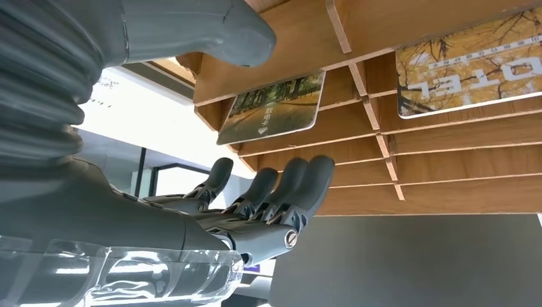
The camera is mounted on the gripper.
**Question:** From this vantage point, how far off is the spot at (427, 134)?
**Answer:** I'd estimate 6.0 inches.

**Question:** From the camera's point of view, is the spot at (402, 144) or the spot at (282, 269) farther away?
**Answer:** It would be the spot at (282, 269).

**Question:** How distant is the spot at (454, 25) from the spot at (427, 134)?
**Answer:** approx 2.7 inches

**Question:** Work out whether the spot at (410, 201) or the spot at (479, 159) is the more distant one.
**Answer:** The farther one is the spot at (410, 201).

